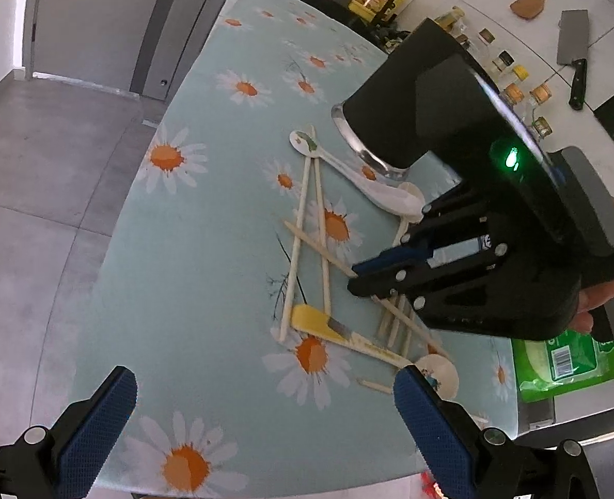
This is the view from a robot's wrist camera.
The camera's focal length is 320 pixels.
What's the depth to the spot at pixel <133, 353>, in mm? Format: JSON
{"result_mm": 127}
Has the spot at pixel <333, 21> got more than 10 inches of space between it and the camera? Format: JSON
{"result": true}
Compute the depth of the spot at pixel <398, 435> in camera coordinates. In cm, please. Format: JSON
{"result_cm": 19.3}
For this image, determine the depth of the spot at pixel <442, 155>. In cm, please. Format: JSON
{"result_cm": 9.5}
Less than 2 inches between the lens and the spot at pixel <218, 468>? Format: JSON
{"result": false}
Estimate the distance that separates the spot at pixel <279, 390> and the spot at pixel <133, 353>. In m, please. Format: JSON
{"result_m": 0.080}
